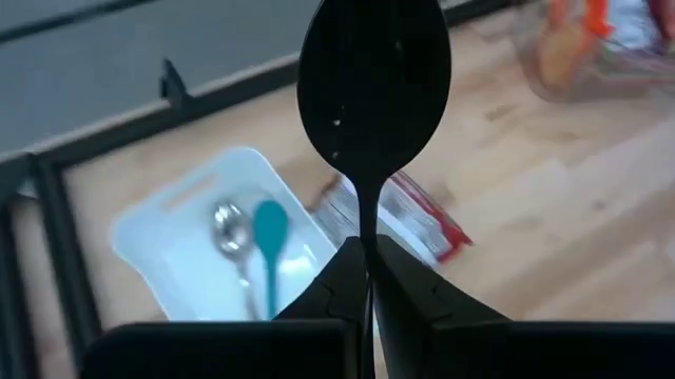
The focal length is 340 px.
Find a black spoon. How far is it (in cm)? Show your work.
Position in the image: (373, 82)
Edge pixels: (307, 133), (432, 133)
Apparent size = 432 - 307 = 125 px
Real size: about 3.6 cm
Depth = focal length * real size / apparent size = 340 * 3.6 / 125 = 9.8 cm
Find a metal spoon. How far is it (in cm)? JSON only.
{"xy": [233, 236], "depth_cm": 33.6}
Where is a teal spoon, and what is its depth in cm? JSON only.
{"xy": [270, 220], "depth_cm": 33.6}
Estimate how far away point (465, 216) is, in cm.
37.8
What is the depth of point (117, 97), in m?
1.411
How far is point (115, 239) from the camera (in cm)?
26.8
